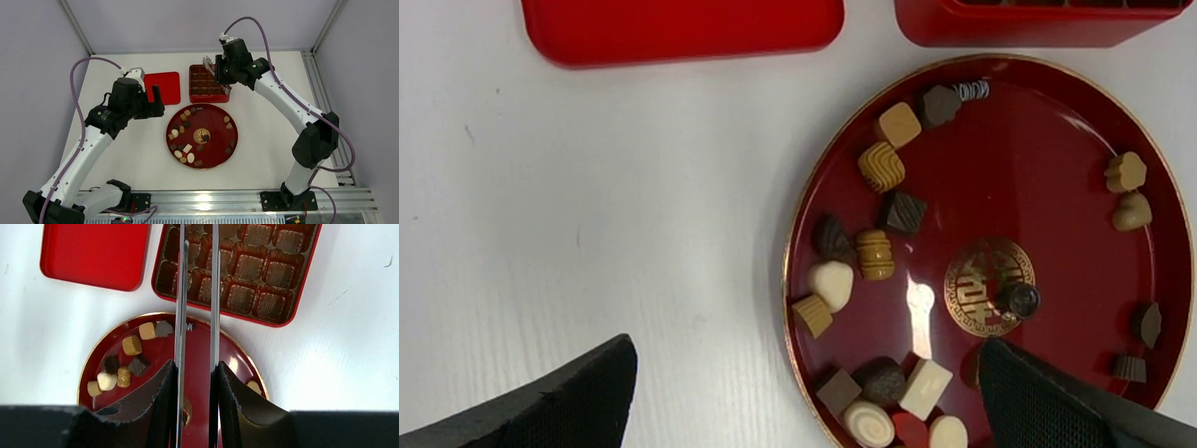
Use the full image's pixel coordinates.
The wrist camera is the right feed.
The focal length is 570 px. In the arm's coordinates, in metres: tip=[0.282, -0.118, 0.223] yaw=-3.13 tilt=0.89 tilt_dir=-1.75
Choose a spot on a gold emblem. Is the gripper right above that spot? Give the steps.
Gold emblem: pixel (987, 286)
Where the gripper would land: (734, 311)
Gap right in the image ≈ 0.173 m
Gap up in the image ≈ 0.015 m
Image right, in the arm's axes = (cos(yaw), sin(yaw)) = (cos(-3.13), sin(-3.13)) = (-1.000, -0.012)
Image up, in the arm's axes = (-sin(yaw), cos(yaw)) = (0.012, -1.000)
Move = gap right * image right + gap up * image up = 0.173 * (-1.000, -0.012) + 0.015 * (0.012, -1.000) = (-0.173, -0.017) m
Goal = tip + move = (0.282, -0.118) + (-0.173, -0.017) = (0.109, -0.135) m
Distance to move = sqrt((-0.173)^2 + (-0.017)^2) = 0.174 m
Lined up (within 0.02 m)? 0.174 >= 0.02, so no
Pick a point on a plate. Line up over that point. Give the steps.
Plate: pixel (1049, 179)
Where the gripper would land: (734, 311)
Gap right in the image ≈ 0.221 m
Gap up in the image ≈ 0.089 m
Image right, in the arm's axes = (cos(yaw), sin(yaw)) = (cos(-3.13), sin(-3.13)) = (-1.000, -0.012)
Image up, in the arm's axes = (-sin(yaw), cos(yaw)) = (0.012, -1.000)
Move = gap right * image right + gap up * image up = 0.221 * (-1.000, -0.012) + 0.089 * (0.012, -1.000) = (-0.220, -0.092) m
Goal = tip + move = (0.282, -0.118) + (-0.220, -0.092) = (0.062, -0.210) m
Distance to move = sqrt((-0.220)^2 + (-0.092)^2) = 0.238 m
Lined up to begin with (within 0.02 m)? 0.238 >= 0.02, so no
